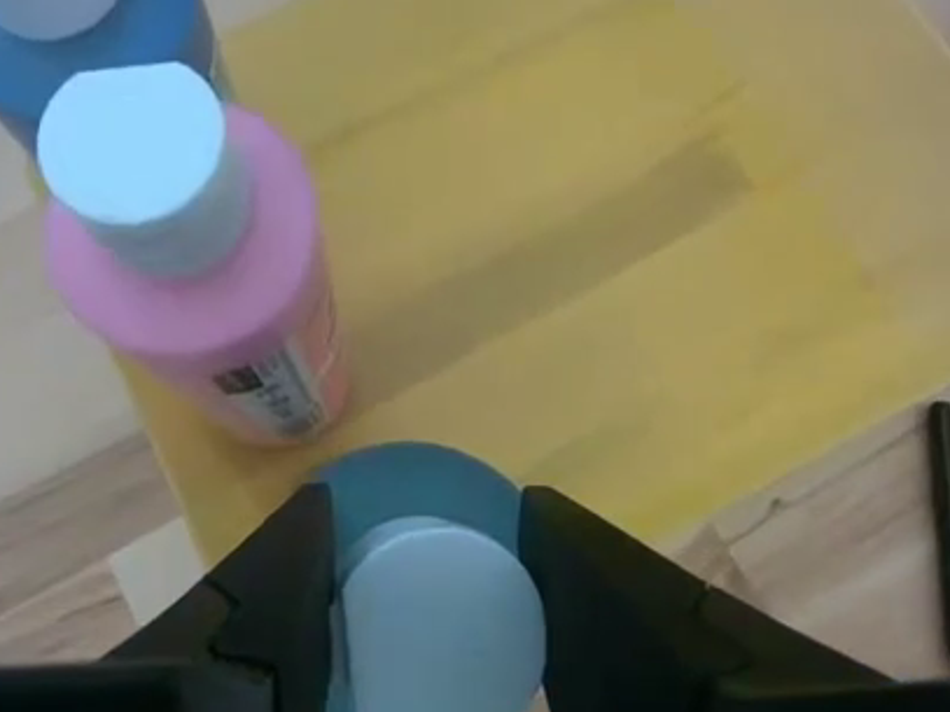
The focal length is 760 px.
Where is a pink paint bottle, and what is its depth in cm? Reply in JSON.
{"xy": [185, 255], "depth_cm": 11.5}
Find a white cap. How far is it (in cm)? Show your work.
Position in the image: (138, 162)
Edges: (106, 71), (184, 276)
Apparent span = √((184 − 106)² + (276 − 71)²) = 219 px
Physical span ≈ 3.1 cm
Distance = focal length × physical span ÷ apparent span = 760 × 3.1 ÷ 219 = 10.8 cm
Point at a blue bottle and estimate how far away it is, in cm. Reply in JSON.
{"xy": [52, 15], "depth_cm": 12.8}
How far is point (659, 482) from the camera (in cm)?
25.8
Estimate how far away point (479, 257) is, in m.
0.274
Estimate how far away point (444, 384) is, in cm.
26.5
